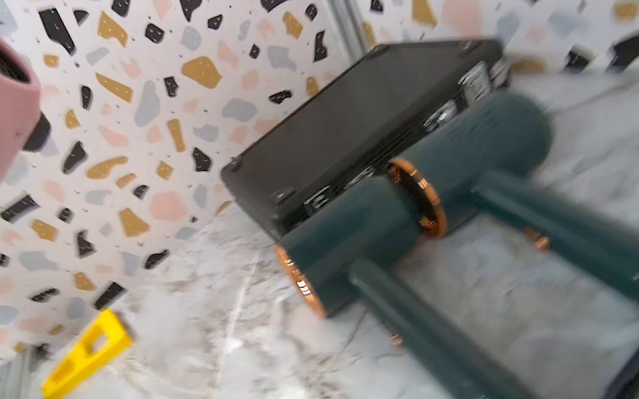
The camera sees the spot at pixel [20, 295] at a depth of 0.55 m.
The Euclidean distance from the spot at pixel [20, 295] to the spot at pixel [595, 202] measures 0.71 m.
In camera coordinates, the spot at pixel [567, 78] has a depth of 0.50 m.
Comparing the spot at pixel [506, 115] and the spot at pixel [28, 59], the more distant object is the spot at pixel [28, 59].
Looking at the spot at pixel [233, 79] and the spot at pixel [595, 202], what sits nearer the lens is the spot at pixel [595, 202].
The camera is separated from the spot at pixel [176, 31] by 0.62 m.
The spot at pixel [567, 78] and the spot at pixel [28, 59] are 0.64 m apart.
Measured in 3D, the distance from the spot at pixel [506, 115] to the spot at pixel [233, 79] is 0.43 m.
